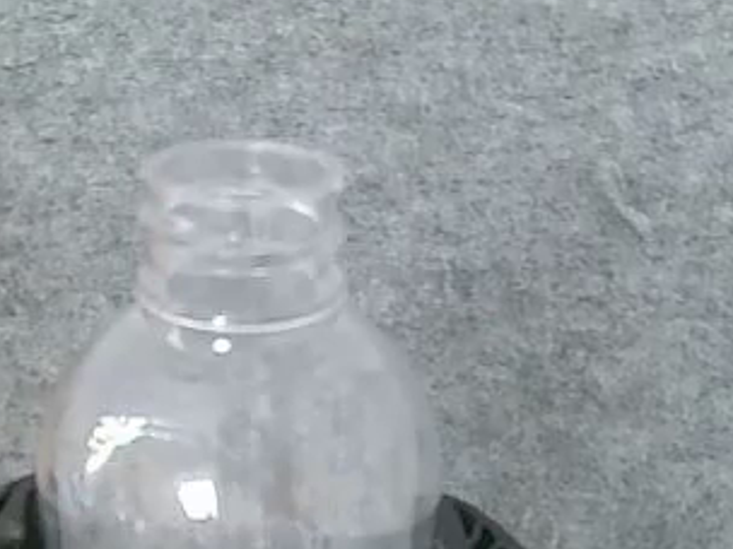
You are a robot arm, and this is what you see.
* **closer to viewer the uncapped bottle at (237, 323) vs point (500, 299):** the uncapped bottle at (237, 323)
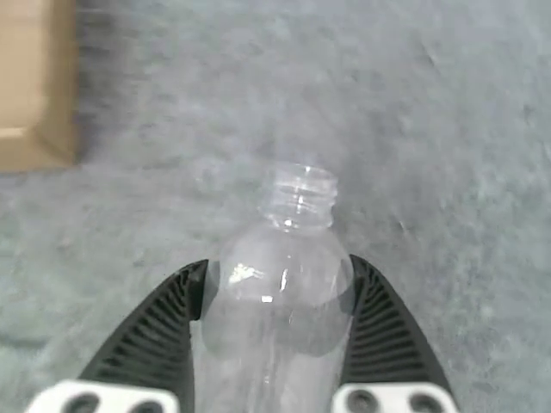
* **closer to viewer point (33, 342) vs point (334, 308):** point (334, 308)
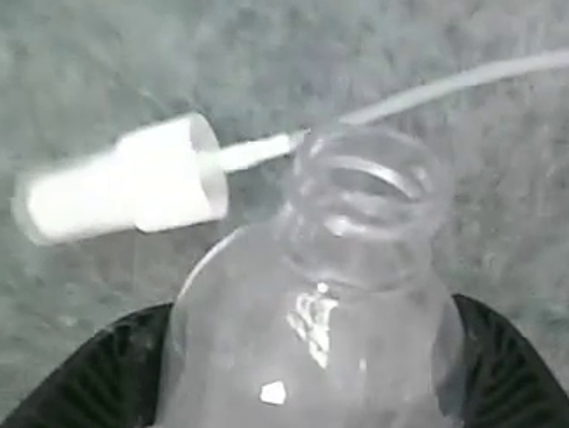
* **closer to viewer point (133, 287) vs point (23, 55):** point (23, 55)
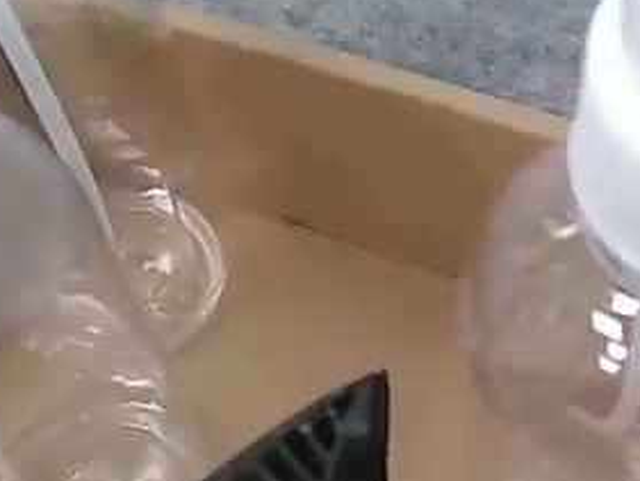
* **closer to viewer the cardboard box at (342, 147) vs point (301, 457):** point (301, 457)
